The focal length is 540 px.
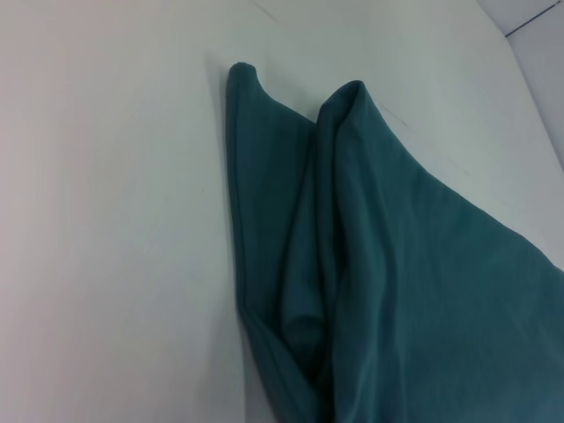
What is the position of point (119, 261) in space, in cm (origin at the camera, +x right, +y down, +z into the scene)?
(-6.1, 1.8, 21.1)

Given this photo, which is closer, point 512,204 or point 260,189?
point 260,189

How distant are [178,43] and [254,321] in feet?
0.530

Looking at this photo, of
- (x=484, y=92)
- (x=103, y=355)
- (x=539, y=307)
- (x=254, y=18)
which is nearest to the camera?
(x=103, y=355)

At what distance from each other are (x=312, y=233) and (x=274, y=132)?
7.3 cm

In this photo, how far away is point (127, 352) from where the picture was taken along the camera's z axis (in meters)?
0.196

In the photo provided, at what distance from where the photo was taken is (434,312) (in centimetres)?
37.4

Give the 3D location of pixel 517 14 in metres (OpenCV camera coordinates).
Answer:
(0.488, -0.407, 1.097)

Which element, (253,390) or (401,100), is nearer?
(253,390)

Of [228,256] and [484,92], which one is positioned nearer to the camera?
[228,256]

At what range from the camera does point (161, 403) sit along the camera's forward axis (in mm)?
197

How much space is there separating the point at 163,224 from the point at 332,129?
0.152 m

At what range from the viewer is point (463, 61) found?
2.577ft

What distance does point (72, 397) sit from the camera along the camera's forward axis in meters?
0.176

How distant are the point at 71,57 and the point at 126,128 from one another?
3.8 centimetres

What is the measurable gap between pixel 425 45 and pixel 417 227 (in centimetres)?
34.6

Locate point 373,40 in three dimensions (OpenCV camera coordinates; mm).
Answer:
(96, -173, 534)

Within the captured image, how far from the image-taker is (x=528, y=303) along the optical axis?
1.664ft

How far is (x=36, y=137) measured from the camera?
0.209 meters

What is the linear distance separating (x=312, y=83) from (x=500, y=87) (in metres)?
0.615

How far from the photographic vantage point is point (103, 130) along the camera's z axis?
235 millimetres

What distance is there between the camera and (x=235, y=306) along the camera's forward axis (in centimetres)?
24.5

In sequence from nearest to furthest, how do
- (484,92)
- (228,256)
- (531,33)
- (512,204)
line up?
(228,256)
(512,204)
(484,92)
(531,33)
